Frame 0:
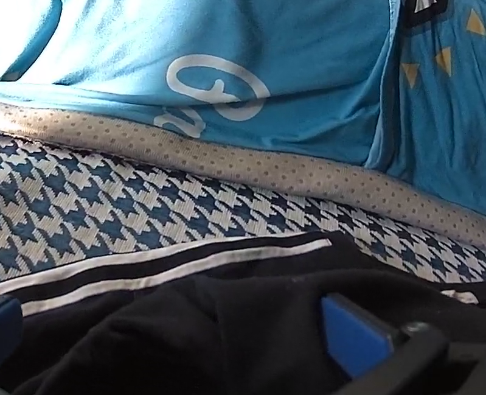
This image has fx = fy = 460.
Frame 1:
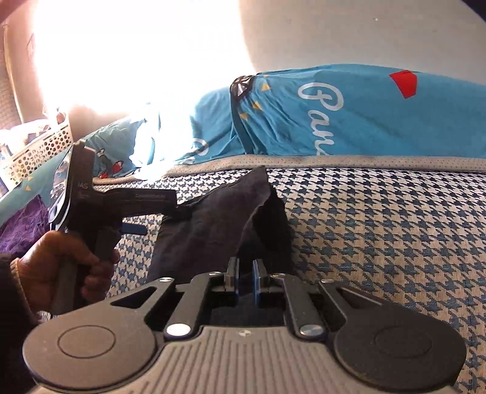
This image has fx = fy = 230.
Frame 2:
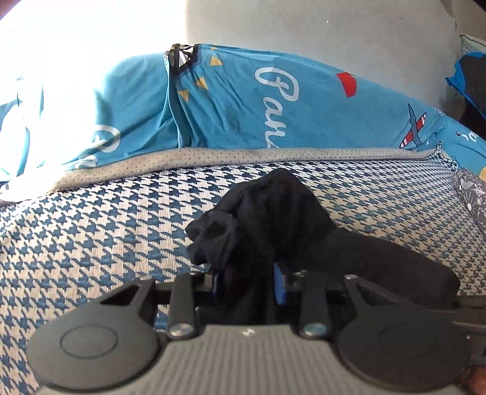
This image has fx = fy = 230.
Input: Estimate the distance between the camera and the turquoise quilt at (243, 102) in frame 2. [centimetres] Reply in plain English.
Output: Close to 32.8 cm.
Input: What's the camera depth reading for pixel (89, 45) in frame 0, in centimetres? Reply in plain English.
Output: Somewhere near 31.2 cm.
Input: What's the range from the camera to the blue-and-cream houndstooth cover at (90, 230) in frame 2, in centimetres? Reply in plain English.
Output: The depth is 20.1 cm.
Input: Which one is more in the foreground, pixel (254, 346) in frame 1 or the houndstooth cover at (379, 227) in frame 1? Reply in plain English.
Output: Going with pixel (254, 346) in frame 1.
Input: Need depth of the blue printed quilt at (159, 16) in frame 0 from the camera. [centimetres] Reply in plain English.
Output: Around 30.4 cm.
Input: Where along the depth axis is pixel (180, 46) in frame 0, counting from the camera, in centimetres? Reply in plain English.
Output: Around 31.3 cm.
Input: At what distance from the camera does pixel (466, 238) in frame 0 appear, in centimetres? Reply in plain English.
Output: The camera is 32.9 cm from pixel (466, 238) in frame 0.
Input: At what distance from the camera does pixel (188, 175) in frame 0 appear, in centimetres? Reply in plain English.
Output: 32.0 cm.
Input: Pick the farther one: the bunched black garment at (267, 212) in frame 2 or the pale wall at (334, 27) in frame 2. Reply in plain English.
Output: I think the pale wall.
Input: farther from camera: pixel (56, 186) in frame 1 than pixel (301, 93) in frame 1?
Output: No
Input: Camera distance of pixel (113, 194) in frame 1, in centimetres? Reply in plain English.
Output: It's about 22.0 cm away.
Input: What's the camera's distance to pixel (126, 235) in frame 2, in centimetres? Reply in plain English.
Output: 20.4 cm, roughly.
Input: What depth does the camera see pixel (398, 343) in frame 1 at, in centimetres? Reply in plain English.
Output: About 4.3 cm from the camera.
